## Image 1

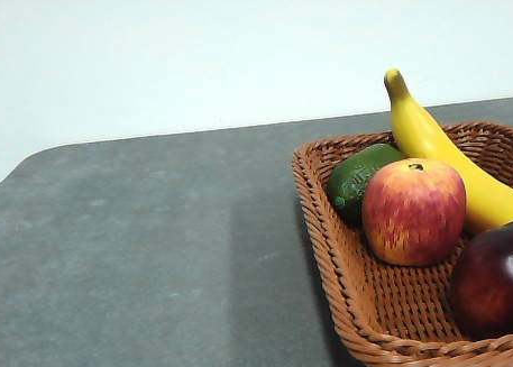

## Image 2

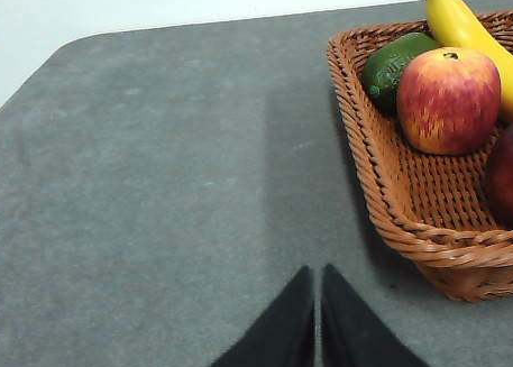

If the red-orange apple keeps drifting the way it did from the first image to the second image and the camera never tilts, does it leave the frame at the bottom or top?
Top
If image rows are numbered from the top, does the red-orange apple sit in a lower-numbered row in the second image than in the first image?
Yes
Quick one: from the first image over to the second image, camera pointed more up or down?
Down
